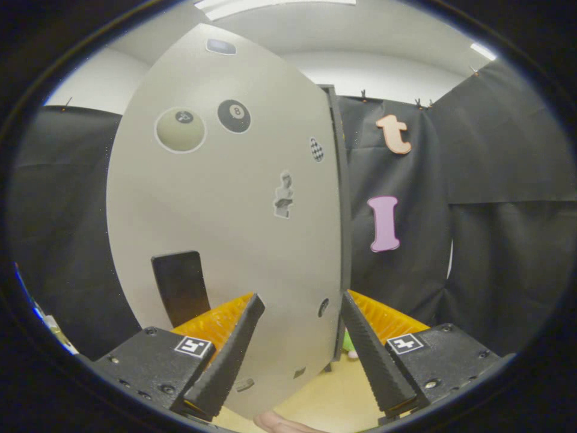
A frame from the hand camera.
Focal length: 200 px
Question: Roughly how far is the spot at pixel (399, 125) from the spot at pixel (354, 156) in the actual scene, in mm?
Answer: 397 millimetres.

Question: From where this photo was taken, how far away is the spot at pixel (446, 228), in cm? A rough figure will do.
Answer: 85 centimetres.

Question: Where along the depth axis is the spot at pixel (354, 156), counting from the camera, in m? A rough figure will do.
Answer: 0.97 metres.

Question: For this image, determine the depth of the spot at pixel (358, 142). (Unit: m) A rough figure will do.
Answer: 0.97 metres.

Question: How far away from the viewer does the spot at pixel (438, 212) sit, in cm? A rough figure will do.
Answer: 87 centimetres.

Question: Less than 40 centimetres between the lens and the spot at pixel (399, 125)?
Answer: Nope.

